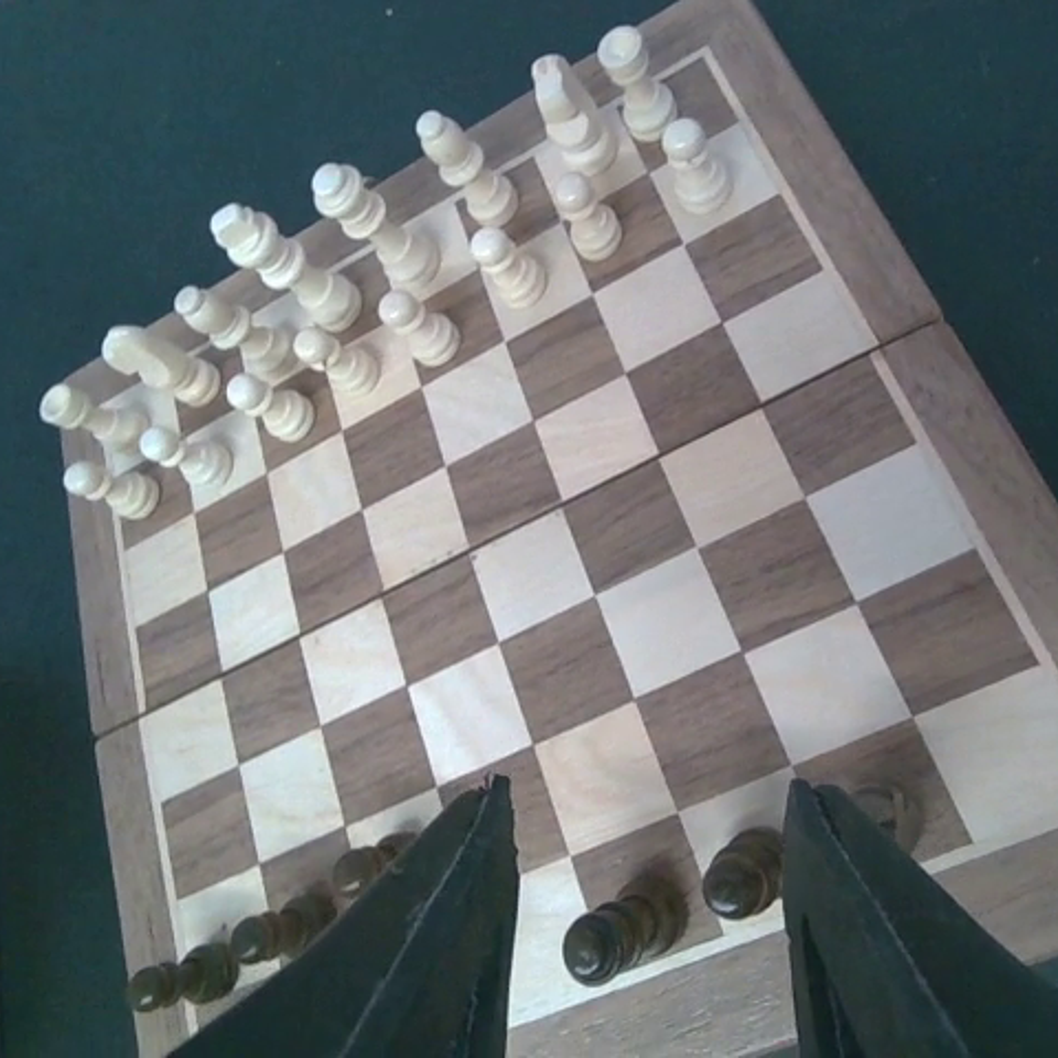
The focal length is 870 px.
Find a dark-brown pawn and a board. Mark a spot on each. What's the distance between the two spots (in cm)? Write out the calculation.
Dark-brown pawn: at (272, 935), depth ≈ 21.4 cm
Board: at (708, 538), depth ≈ 22.7 cm
Offset in the image plane ≈ 14.8 cm
Depth offset = 22.7 − 21.4 = 1.3 cm
Distance = √(offset in the image plane² + depth offset²) = √(14.8² + 1.3²) = 14.9 cm
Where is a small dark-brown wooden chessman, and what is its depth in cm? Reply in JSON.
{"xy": [355, 865], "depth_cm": 20.8}
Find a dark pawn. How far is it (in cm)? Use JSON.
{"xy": [629, 931], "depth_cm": 17.5}
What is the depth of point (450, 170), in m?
0.254
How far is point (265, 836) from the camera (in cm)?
24.8
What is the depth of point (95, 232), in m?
0.384
